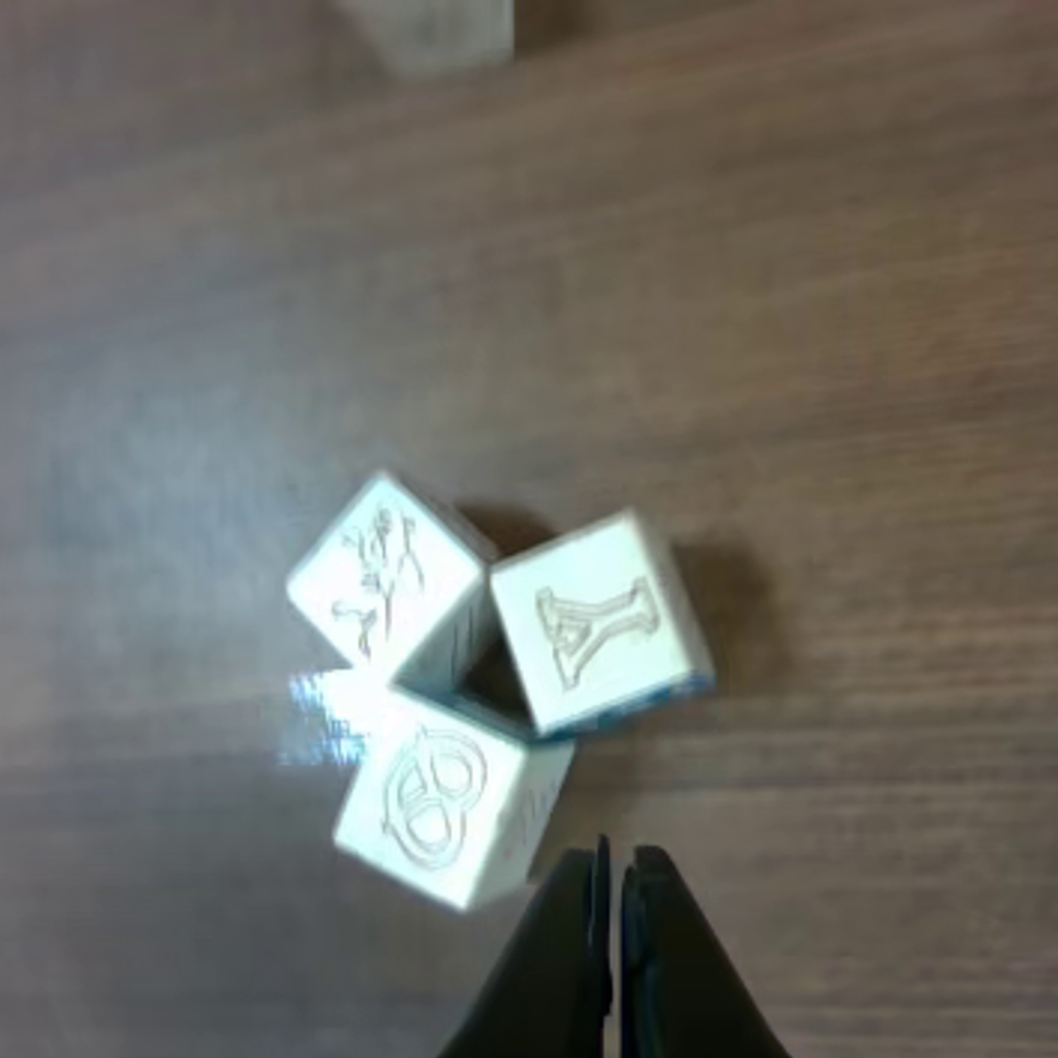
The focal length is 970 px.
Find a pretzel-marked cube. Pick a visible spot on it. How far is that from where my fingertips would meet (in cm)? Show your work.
Where the fingertips would meet: at (610, 891), depth ≈ 9.5 cm
Pretzel-marked cube: at (458, 781), depth ≈ 16.9 cm
Ahead = object depth − fingertip depth = 16.9 − 9.5 = 7.4 cm
Right of the fingertips ≈ -2.7 cm
Down from the fingertips ≈ 0.8 cm
Total distance = √(ahead² + right² + down²) = √(7.4² + (-2.7)² + 0.8²) = 7.9 cm
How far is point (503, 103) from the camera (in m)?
0.226
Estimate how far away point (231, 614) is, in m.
0.222
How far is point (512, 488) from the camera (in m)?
0.209
